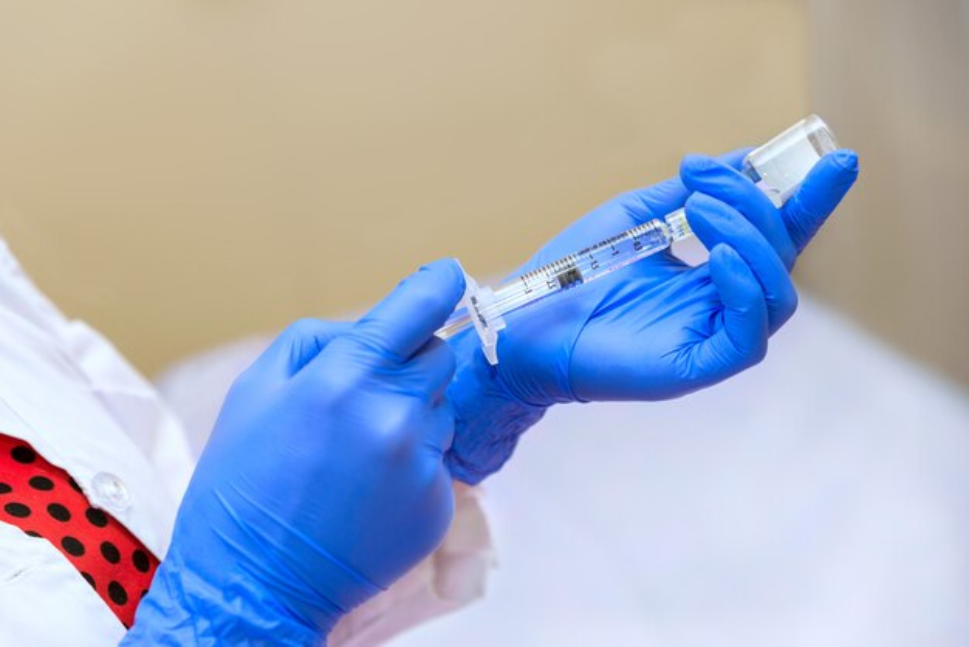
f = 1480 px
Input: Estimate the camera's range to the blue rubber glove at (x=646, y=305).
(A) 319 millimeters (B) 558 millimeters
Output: (B)
